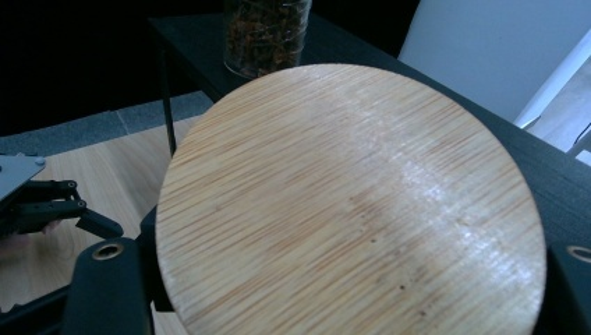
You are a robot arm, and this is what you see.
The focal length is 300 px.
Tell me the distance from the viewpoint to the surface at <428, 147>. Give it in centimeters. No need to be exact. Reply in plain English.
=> The surface at <428, 147> is at a depth of 8 cm.
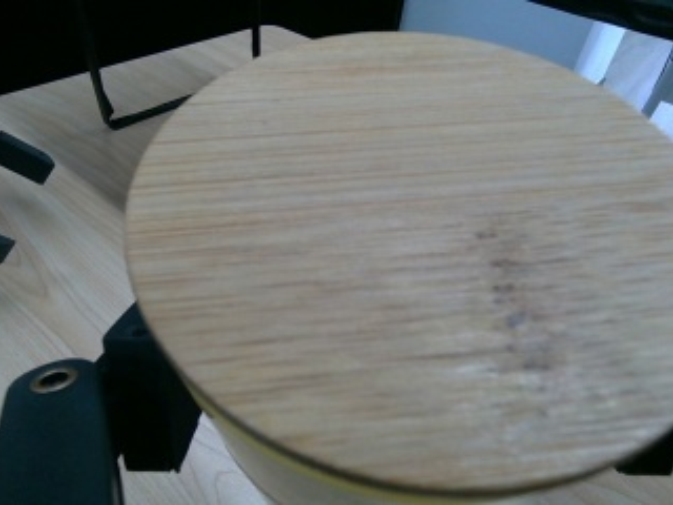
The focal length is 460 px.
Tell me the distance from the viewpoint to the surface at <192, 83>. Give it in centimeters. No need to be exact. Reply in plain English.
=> The surface at <192, 83> is at a depth of 54 cm.
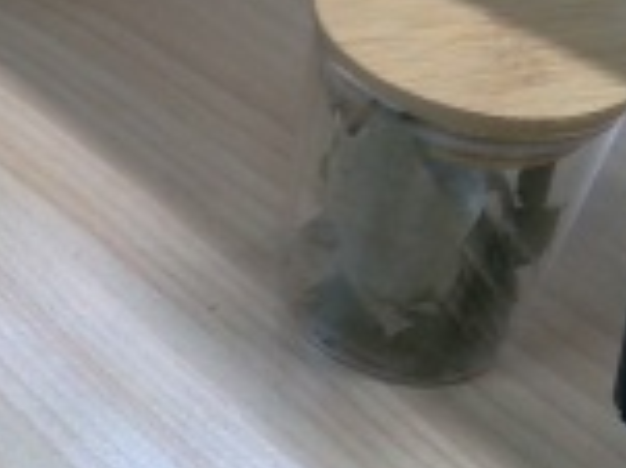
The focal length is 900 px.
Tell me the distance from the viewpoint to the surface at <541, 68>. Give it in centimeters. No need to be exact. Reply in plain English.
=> The surface at <541, 68> is at a depth of 17 cm.
